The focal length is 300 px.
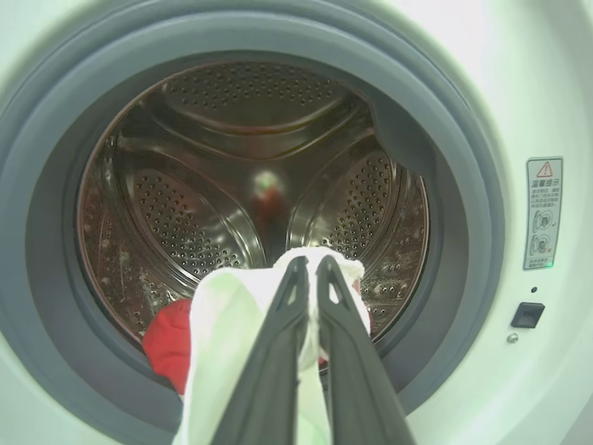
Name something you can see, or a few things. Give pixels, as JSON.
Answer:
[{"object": "drum", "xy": [194, 210]}]

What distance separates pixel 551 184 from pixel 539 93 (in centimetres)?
6.2

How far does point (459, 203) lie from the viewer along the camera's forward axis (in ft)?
0.62

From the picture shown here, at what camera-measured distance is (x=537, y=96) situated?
0.538 feet

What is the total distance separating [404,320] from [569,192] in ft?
0.54

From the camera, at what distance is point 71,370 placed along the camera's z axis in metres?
0.22

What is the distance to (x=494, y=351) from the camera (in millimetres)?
236

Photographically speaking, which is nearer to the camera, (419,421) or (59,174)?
(59,174)

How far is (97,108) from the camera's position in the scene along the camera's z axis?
162mm

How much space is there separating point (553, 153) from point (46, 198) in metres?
0.32

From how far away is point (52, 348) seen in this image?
21.1cm

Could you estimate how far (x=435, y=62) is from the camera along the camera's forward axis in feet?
0.51

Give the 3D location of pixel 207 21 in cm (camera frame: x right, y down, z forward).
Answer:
(-4.2, -9.5, 13.9)

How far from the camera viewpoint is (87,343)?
0.791 ft

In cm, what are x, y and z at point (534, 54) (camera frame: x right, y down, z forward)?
(13.3, -9.4, 15.5)

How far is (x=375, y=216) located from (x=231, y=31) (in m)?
0.44

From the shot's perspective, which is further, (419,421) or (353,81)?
(419,421)

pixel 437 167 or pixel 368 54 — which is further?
pixel 437 167
